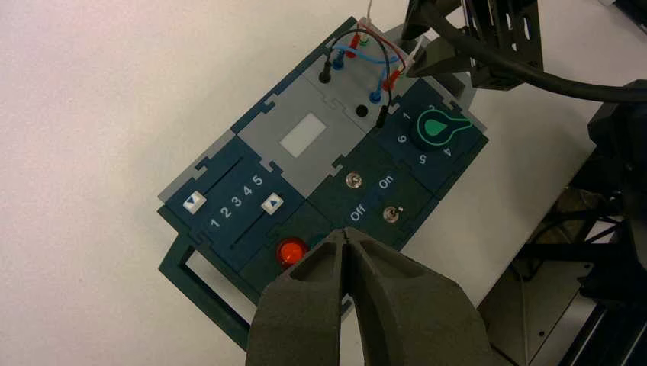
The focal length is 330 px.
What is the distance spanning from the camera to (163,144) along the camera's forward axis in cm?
41.4

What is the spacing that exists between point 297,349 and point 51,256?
1.431 ft

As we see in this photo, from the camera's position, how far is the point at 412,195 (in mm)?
358

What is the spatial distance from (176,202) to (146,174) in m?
0.116

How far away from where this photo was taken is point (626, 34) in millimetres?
545

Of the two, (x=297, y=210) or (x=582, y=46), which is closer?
(x=297, y=210)

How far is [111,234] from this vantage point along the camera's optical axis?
1.274 feet

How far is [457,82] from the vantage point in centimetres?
39.8

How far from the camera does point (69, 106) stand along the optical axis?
406 mm

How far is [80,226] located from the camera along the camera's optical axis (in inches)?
15.17

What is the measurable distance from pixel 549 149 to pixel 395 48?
11.60 inches

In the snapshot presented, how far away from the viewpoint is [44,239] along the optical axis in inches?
14.88

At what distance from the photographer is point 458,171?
370 millimetres

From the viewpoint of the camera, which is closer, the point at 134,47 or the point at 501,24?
the point at 501,24

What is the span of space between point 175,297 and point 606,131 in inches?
21.85

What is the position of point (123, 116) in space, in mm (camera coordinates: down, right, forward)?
(-88, -251, 413)

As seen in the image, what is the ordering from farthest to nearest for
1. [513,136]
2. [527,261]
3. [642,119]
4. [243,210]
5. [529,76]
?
[527,261] > [513,136] > [642,119] > [243,210] > [529,76]

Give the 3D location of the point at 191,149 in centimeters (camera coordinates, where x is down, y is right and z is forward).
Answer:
(-4.7, -16.6, 41.8)

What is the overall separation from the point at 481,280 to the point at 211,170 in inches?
14.63

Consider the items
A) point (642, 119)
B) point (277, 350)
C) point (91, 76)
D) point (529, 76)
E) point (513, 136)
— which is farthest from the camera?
point (513, 136)

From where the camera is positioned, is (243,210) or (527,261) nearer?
(243,210)

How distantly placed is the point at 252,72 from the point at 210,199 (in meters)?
0.207

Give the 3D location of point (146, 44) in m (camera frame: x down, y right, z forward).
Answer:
(-0.187, -0.233, 0.433)
